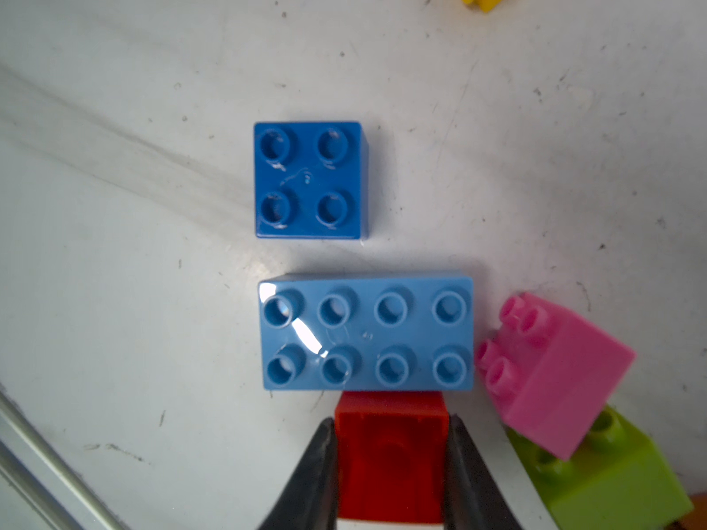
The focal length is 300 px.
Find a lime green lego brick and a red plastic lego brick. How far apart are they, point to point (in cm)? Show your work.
Lime green lego brick: pixel (608, 478), depth ≈ 7.4 cm
Red plastic lego brick: pixel (392, 459), depth ≈ 8.0 cm
Offset across the image ≈ 5.4 cm
Depth offset = 8.0 - 7.4 = 0.6 cm
Total distance = √(offset across the image² + depth offset²) = √(5.4² + 0.6²) = 5.4 cm
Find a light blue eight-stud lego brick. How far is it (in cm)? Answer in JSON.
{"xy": [366, 333], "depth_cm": 8.5}
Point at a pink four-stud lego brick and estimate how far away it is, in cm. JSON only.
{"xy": [557, 375], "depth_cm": 7.4}
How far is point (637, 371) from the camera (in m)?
0.103
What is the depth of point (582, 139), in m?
0.099
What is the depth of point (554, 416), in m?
0.075
